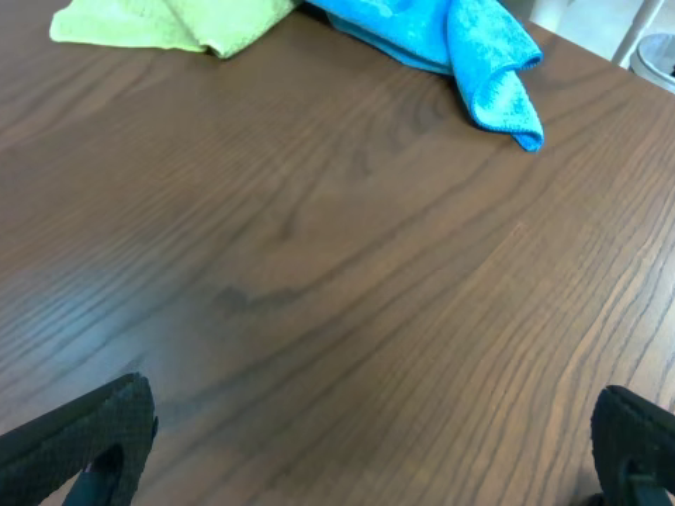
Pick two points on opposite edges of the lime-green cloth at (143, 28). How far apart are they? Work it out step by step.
Real size: about 17.4 cm
Opposite edges: (51, 28), (267, 28)
Size in pixels = 267 - 51 = 216 px
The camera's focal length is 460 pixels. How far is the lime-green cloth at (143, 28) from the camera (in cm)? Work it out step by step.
Distance = focal length * real size / size in pixels = 460 * 17.4 / 216 = 37.1 cm
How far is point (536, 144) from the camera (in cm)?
34.1
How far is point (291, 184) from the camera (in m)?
0.302
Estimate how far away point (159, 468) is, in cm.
20.2
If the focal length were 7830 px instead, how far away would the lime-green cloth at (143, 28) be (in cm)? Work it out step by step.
Distance = focal length * real size / size in pixels = 7830 * 17.4 / 216 = 630.8 cm
